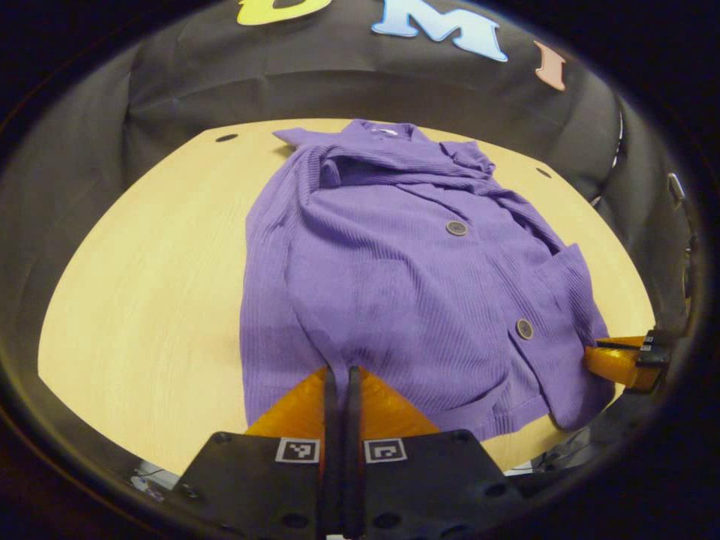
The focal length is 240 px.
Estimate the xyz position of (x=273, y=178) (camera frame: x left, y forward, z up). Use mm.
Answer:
(99, 249, 122)

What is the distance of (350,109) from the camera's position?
53.4 centimetres

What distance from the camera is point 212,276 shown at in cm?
18.9

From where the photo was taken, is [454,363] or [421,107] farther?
[421,107]

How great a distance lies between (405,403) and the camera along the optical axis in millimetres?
101

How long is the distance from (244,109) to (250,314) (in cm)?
72.3

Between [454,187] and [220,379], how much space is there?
36.0 cm

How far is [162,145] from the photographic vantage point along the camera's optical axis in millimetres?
536

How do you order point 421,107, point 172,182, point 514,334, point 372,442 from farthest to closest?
1. point 421,107
2. point 172,182
3. point 514,334
4. point 372,442

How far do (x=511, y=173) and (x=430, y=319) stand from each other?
49.3cm

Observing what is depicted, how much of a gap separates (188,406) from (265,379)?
7.3 centimetres

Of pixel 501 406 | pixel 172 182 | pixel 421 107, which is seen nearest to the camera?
pixel 501 406

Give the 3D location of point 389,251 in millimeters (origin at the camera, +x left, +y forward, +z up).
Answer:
(-26, 207, 18)

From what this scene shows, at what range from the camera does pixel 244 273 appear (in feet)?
0.602

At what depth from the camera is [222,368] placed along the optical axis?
137mm

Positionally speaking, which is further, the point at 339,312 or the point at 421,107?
the point at 421,107

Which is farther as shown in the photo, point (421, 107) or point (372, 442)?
point (421, 107)

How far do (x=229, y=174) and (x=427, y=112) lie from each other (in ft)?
1.842

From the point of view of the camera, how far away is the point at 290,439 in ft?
0.212

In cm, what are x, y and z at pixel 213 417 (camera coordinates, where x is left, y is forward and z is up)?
(10.0, 11.3, -11.7)

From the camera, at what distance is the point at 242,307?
161 millimetres

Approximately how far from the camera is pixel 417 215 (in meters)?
0.248

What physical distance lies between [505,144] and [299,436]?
914 millimetres
